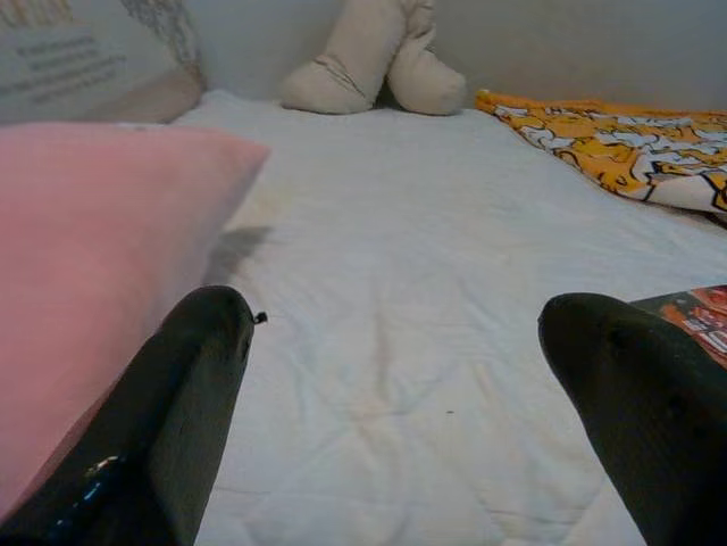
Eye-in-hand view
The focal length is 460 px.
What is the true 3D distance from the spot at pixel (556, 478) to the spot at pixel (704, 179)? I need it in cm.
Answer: Somewhere around 57.8 cm.
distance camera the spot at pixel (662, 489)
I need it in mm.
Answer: Roughly 69 mm from the viewpoint.
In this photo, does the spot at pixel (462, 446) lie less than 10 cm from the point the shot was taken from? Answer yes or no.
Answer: no
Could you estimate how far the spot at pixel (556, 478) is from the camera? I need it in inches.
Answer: Its depth is about 11.4 in.
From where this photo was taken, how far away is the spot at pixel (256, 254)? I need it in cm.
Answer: About 50.5 cm.
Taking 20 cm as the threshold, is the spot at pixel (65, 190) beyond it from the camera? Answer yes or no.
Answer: yes
